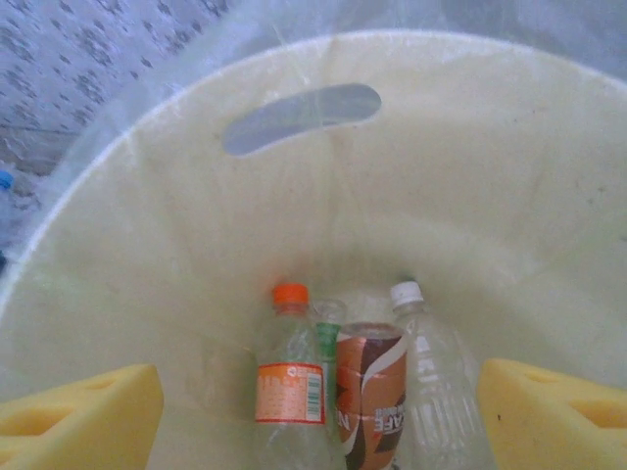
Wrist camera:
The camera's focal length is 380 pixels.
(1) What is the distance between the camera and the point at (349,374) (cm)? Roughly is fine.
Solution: Around 30 cm.
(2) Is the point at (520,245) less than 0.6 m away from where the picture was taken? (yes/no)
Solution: Yes.
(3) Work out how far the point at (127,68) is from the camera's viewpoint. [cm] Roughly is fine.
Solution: Around 45 cm.
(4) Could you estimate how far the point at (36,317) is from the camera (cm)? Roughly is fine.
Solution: Around 14 cm.
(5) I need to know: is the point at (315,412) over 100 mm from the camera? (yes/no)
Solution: Yes.
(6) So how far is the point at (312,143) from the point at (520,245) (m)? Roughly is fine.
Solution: Around 0.14 m.
